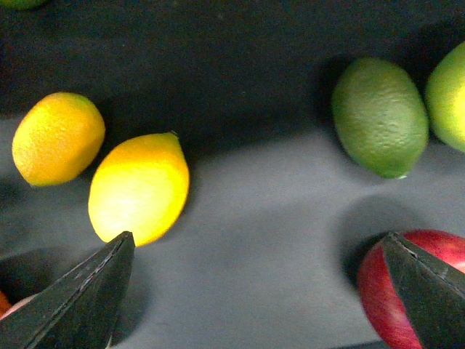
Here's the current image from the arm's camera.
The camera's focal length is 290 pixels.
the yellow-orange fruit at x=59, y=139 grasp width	7.3 centimeters
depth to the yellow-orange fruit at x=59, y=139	20.3 centimeters
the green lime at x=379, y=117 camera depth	18.2 centimeters
